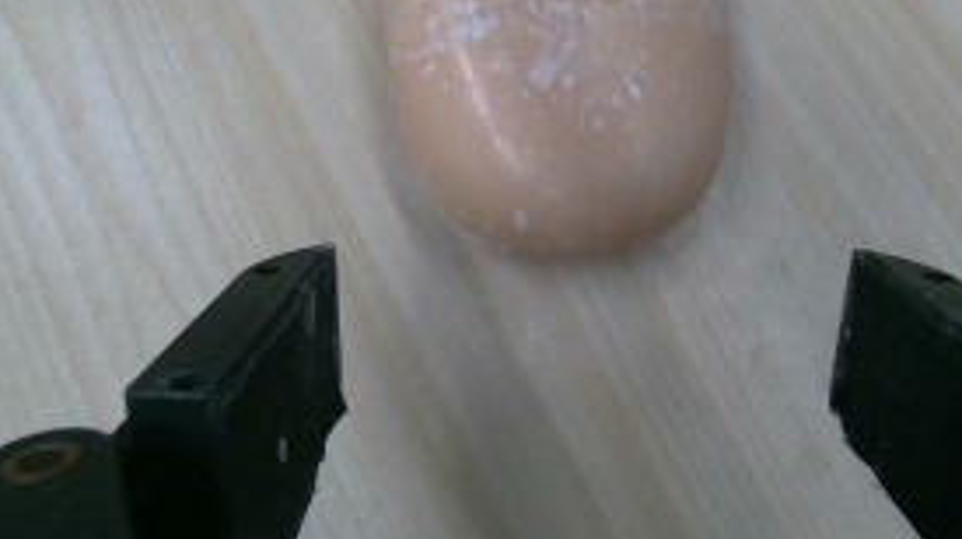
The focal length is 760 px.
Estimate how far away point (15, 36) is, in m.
0.141
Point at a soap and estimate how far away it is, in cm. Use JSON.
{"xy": [554, 29], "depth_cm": 11.7}
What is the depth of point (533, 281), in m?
0.139
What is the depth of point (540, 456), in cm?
13.5
